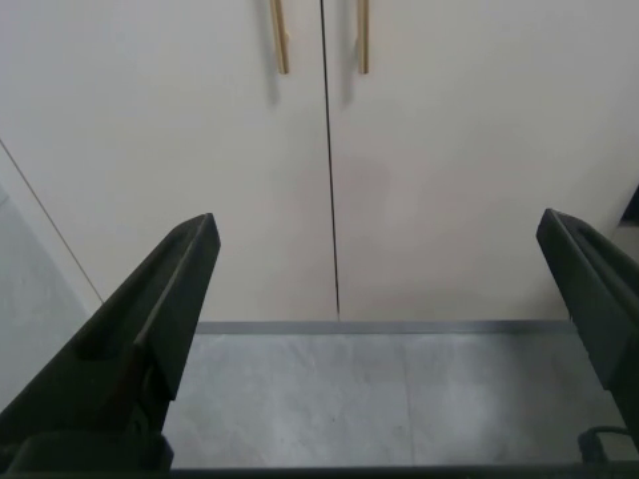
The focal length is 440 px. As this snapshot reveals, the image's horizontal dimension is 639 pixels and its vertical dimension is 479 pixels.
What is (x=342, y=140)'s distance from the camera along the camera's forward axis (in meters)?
0.543

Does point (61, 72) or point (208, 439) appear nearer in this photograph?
point (61, 72)

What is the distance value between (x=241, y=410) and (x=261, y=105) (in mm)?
568

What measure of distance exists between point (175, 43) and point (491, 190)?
1.405 ft

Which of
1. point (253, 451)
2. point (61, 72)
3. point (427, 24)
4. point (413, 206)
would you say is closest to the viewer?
point (427, 24)

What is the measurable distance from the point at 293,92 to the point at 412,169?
18.1 cm

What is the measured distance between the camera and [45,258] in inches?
27.52

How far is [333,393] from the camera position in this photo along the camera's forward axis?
82.9 centimetres

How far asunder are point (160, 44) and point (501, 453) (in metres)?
0.789

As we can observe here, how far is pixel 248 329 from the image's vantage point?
93.4 centimetres

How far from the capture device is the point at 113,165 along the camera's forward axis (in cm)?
58.2

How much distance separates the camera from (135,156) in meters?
0.571

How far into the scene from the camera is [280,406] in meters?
0.818

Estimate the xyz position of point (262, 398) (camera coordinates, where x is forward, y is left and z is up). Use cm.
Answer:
(83.2, 10.7, -30.3)

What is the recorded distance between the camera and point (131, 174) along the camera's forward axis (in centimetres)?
59.2

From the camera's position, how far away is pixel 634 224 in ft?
1.954

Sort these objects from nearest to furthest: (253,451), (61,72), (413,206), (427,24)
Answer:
(427,24)
(61,72)
(413,206)
(253,451)

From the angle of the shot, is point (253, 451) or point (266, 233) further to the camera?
point (253, 451)

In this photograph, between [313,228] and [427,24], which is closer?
[427,24]

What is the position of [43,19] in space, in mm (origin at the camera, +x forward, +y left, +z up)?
(464, 283, 226)

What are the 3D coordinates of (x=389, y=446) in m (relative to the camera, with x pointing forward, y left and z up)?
(0.744, -0.122, -0.361)

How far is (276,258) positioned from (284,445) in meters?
0.335

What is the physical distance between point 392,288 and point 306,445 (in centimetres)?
31.4
